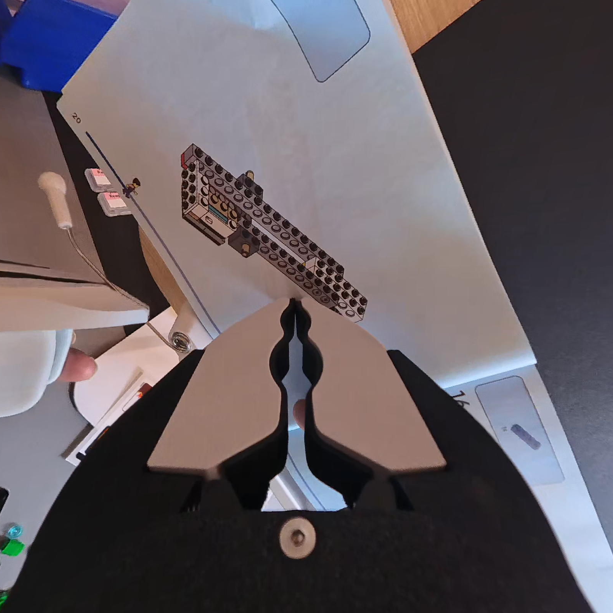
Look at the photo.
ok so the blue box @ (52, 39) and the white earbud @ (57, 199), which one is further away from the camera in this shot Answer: The blue box.
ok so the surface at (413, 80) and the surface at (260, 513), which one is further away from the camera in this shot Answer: The surface at (413, 80).
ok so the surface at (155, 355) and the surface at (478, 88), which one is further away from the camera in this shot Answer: The surface at (155, 355).
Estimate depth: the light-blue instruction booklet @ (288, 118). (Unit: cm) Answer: 10.7 cm.
